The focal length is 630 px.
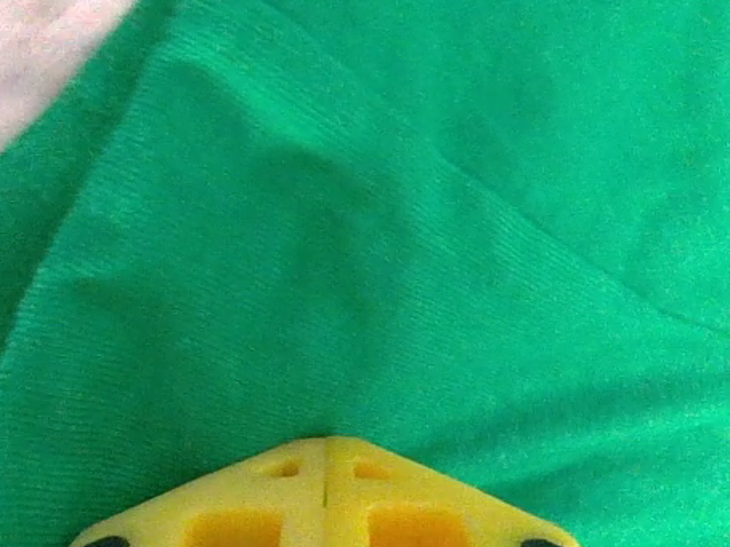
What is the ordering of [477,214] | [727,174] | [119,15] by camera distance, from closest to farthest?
[119,15] < [477,214] < [727,174]

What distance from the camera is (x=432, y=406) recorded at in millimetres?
96

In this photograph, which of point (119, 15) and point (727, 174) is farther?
point (727, 174)

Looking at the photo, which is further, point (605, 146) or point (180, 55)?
point (605, 146)

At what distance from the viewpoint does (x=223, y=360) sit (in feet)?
0.274

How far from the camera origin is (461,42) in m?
0.093

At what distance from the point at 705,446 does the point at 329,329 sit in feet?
0.257

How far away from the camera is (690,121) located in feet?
0.364

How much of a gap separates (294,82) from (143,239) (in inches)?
1.11

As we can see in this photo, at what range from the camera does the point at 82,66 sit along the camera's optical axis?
0.233 feet

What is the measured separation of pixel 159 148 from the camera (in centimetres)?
7.7

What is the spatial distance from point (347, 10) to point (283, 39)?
11mm

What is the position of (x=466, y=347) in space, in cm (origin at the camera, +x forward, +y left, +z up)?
(9.7, -1.5, -1.1)

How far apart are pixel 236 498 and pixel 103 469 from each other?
1.7 centimetres

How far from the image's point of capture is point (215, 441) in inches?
3.28

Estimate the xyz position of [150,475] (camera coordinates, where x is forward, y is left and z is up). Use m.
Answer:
(0.078, 0.027, -0.025)

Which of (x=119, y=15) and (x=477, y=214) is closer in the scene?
(x=119, y=15)

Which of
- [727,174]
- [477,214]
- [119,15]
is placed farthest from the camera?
[727,174]

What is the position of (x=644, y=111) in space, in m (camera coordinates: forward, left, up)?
(0.107, -0.046, 0.027)

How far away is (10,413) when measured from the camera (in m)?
0.068

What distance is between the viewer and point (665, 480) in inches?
4.69

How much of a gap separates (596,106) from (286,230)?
0.055m
